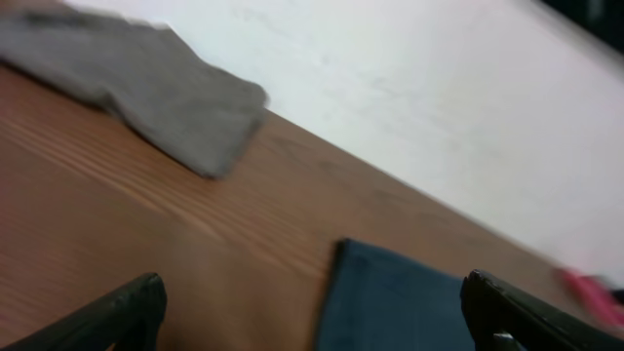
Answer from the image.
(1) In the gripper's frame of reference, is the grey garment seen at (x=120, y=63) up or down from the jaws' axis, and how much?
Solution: Up by 1.0 inches.
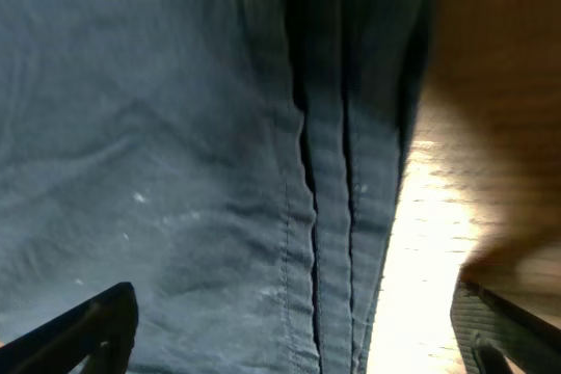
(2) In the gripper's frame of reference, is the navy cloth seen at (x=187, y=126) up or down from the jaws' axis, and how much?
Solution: Up by 1.7 inches.
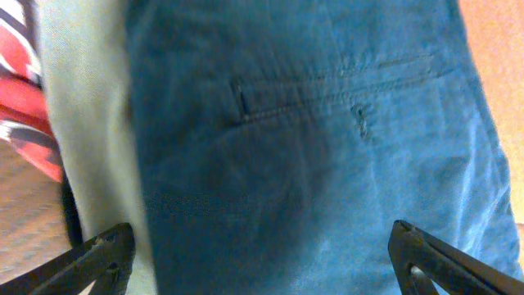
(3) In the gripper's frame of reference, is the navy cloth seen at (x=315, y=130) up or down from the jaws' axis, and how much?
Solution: Up by 1.0 inches.
